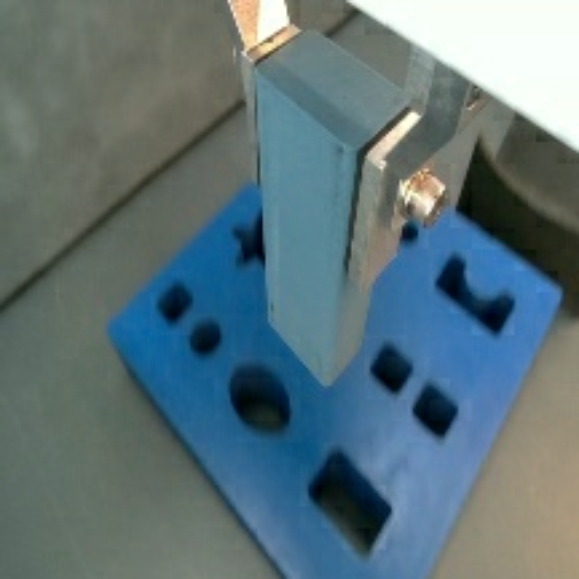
Answer this for the image: the point at (36, 465) closer to the camera than the board @ (213, 419)? Answer: no
What distance is there between the board @ (213, 419) and the point at (162, 556)? Answer: 7.9 cm
Please report the distance between the lens and the point at (25, 475). Answer: 29.6 cm
I want to know how far the point at (49, 264) is from the point at (205, 360). Answer: 19.7 cm
Which of the point at (202, 363) or the point at (49, 264) is the shorter distance from the camera? Answer: the point at (202, 363)
how far away is the point at (25, 475) from the point at (170, 556) Answer: 11.8 cm
the camera and the point at (170, 556) less than 16 cm apart? Answer: no
